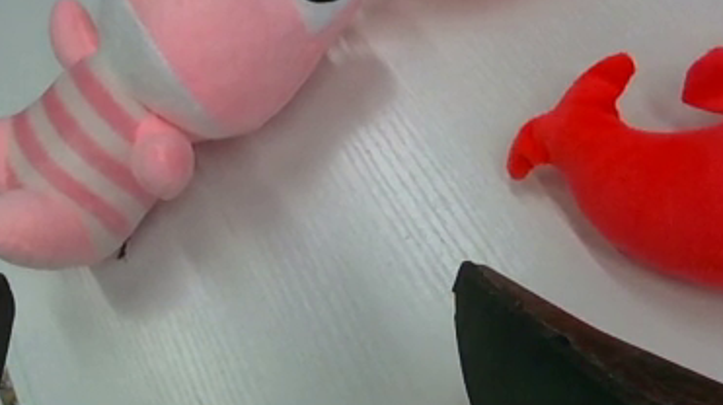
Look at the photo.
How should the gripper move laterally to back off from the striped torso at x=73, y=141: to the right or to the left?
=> right
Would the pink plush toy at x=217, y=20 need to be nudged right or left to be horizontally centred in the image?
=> right
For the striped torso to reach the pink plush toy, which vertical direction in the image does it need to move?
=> up
